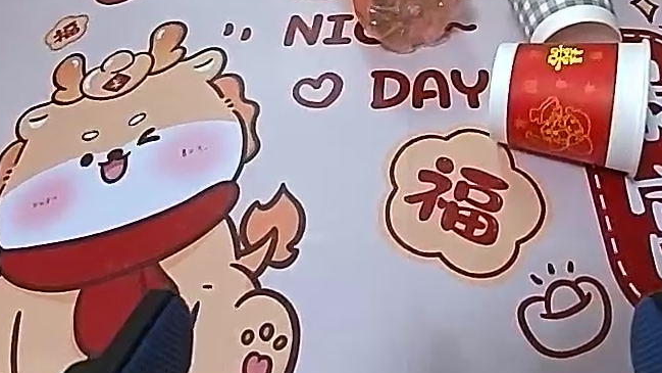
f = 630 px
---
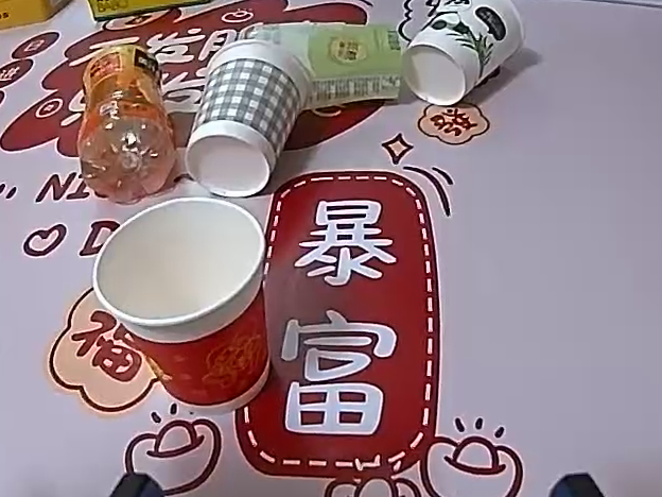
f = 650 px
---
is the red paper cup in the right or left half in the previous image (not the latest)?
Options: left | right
right
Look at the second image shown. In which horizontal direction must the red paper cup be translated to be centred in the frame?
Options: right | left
right
